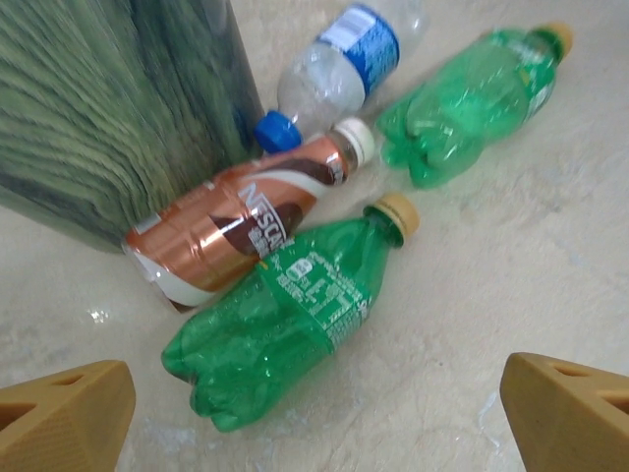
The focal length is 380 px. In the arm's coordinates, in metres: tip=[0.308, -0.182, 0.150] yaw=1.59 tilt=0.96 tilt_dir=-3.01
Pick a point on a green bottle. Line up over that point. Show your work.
Green bottle: at (286, 315)
Where the gripper would land: (351, 409)
Gap right in the image ~ -0.028 m
Gap up in the image ~ 0.041 m
Image right, in the arm's axes = (cos(yaw), sin(yaw)) = (cos(1.59), sin(1.59)) = (-0.019, 1.000)
Image up, in the arm's axes = (-sin(yaw), cos(yaw)) = (-1.000, -0.019)
Move = gap right * image right + gap up * image up = -0.028 * (-0.019, 1.000) + 0.041 * (-1.000, -0.019) = (-0.040, -0.029) m
Goal = tip + move = (0.308, -0.182) + (-0.040, -0.029) = (0.268, -0.211) m
Distance to move = sqrt((-0.040)**2 + (-0.029)**2) = 0.049 m
Lined up already (within 0.02 m)? 0.049 >= 0.02, so no
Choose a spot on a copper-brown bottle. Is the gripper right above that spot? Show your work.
Copper-brown bottle: at (231, 231)
Where the gripper would land: (351, 409)
Gap right in the image ~ -0.057 m
Gap up in the image ~ 0.084 m
Image right, in the arm's axes = (cos(yaw), sin(yaw)) = (cos(1.59), sin(1.59)) = (-0.019, 1.000)
Image up, in the arm's axes = (-sin(yaw), cos(yaw)) = (-1.000, -0.019)
Move = gap right * image right + gap up * image up = -0.057 * (-0.019, 1.000) + 0.084 * (-1.000, -0.019) = (-0.083, -0.059) m
Goal = tip + move = (0.308, -0.182) + (-0.083, -0.059) = (0.225, -0.241) m
Distance to move = sqrt((-0.083)**2 + (-0.059)**2) = 0.102 m
Lined up (within 0.02 m)? 0.102 >= 0.02, so no
